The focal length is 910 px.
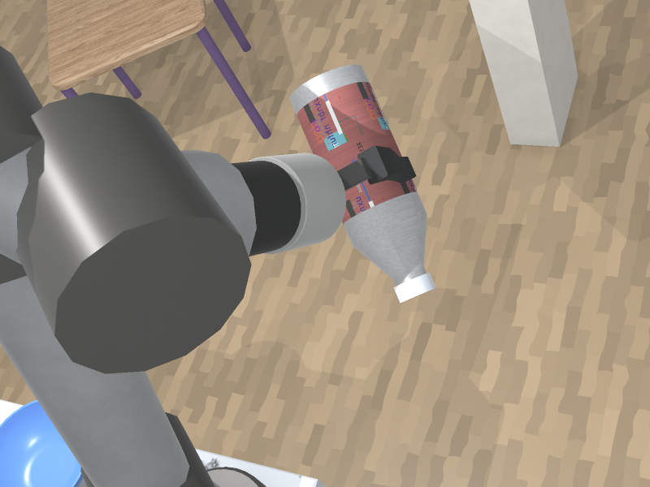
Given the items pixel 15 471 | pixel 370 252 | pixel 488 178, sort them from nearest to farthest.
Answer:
1. pixel 370 252
2. pixel 15 471
3. pixel 488 178

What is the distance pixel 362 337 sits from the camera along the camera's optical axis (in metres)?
2.116

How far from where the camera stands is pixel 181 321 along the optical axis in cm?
46.8

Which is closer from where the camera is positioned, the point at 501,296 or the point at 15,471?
the point at 15,471

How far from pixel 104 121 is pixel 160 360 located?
12.8 cm

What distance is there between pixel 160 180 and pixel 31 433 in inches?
29.56

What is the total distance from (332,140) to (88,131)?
25.9 centimetres

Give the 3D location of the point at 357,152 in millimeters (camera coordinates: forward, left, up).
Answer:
(681, -25, 69)

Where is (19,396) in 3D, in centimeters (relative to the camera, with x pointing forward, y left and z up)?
(237.4, 79.9, -40.1)

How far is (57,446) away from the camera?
3.547 feet

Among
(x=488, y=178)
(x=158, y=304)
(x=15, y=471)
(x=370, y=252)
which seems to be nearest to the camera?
(x=158, y=304)

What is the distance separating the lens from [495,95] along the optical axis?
93.13 inches

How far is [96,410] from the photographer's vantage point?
64.8cm

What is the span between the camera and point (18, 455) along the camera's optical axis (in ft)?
3.553

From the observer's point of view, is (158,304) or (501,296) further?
(501,296)

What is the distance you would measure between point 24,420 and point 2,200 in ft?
2.293

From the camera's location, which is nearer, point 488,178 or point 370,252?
point 370,252

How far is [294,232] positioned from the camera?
57.8 cm

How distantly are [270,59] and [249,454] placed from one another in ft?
4.066

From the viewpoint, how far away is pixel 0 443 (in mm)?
1077

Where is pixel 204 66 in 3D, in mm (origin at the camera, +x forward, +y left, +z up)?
(2826, 376, 553)

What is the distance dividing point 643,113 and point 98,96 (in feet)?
6.320

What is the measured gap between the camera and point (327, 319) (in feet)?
7.137
